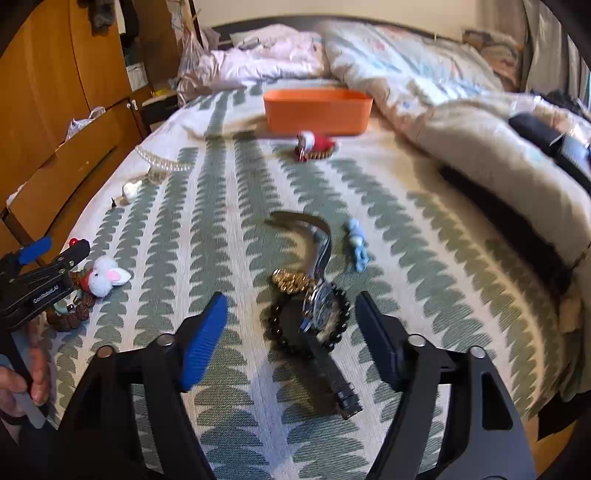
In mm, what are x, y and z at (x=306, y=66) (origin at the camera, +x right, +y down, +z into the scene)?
(61, -743, 797)

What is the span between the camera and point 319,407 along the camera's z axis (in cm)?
12.2

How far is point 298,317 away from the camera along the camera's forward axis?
0.166m

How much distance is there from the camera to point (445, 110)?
28.0cm

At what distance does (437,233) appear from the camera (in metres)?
0.208

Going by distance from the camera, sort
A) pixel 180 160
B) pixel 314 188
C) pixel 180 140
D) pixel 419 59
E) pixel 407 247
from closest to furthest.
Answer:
pixel 407 247, pixel 314 188, pixel 180 160, pixel 180 140, pixel 419 59

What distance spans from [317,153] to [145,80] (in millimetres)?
1987

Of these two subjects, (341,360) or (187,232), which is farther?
(187,232)

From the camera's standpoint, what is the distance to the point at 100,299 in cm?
19.2

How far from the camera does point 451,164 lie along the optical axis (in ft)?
0.902

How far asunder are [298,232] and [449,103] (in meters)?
0.356

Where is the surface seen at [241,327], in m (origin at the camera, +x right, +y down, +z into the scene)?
(-0.040, 0.072, 0.169)

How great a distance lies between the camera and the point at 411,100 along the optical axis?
1.208 feet

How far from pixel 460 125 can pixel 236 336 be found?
38.7 cm

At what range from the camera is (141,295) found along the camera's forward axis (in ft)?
0.646

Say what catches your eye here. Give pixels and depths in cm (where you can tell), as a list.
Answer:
- orange basket [317, 110]: 33.7 cm
- Santa-hat bracelet [316, 144]
- watch [319, 306]: 15.3 cm
- black bead bracelet [277, 325]
- small blue charm [356, 243]: 19.4 cm
- gold chain [290, 280]

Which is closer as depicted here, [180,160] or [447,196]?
[447,196]

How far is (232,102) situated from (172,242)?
60.7 cm
